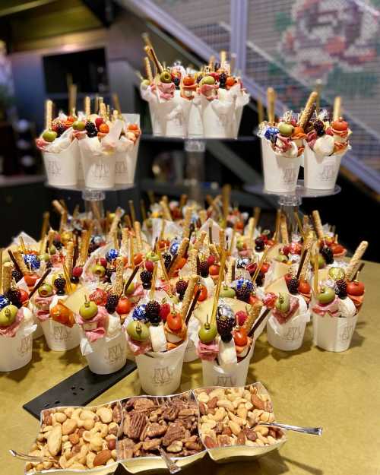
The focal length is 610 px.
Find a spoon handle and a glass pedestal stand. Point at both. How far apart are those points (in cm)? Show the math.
Spoon handle: at (296, 428), depth ≈ 83.4 cm
Glass pedestal stand: at (292, 199), depth ≈ 119.9 cm
Gap in the image plane ≈ 33.8 cm
Depth gap = 119.9 - 83.4 = 36.5 cm
Straight-line distance = √(gap in the image plane² + depth gap²) = √(33.8² + 36.5²) = 49.7 cm
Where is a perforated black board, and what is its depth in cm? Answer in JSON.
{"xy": [77, 389], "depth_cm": 97.4}
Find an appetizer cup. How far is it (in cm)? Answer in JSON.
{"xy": [161, 370], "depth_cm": 92.6}
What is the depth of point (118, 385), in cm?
98.8
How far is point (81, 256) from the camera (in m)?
1.137
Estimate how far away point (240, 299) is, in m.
1.000
